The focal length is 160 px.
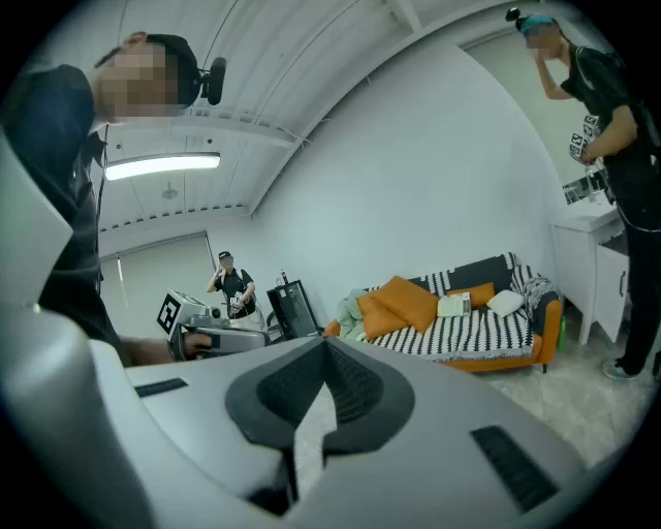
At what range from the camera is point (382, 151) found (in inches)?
51.46

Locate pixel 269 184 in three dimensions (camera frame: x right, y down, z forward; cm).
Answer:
(-104.7, -134.8, 247.2)

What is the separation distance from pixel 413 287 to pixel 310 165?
1.96 meters

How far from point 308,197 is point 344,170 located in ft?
2.22

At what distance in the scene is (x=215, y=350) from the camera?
6.59 inches

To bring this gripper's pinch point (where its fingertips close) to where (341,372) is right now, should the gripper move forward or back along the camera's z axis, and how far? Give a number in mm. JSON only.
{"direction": "back", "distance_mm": 22}

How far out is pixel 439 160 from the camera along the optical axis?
1021 mm

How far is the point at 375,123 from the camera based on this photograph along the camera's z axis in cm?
125.2

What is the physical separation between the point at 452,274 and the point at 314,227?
174.4 cm

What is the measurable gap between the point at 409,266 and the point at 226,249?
3.07 meters

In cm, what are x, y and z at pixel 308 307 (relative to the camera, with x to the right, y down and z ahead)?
(-31.0, 68.9, 227.5)

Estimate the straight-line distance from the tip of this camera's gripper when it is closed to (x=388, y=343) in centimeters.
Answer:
120.8

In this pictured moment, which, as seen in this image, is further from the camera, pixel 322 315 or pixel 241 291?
pixel 322 315

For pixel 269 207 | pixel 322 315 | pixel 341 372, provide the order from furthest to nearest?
pixel 269 207
pixel 322 315
pixel 341 372

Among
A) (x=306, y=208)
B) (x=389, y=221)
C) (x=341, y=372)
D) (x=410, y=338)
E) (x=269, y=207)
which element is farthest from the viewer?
(x=269, y=207)

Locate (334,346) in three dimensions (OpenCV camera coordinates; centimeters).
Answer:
(0.3, 5.6, 9.5)

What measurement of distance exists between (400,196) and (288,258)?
2.09 metres

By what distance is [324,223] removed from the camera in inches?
79.88

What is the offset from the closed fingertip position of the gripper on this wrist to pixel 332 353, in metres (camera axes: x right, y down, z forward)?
(0.009, 0.008, -0.012)

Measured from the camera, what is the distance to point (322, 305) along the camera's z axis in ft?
8.09

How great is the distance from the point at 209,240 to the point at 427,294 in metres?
3.47

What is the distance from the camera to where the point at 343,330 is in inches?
56.83

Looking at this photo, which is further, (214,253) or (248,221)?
(248,221)

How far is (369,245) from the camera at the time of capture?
5.524 feet

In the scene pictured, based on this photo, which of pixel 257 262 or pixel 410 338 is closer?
pixel 410 338

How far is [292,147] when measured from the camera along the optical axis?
181.5 centimetres

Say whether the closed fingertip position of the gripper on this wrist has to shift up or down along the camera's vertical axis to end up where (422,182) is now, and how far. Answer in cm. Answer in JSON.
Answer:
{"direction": "up", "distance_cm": 75.0}
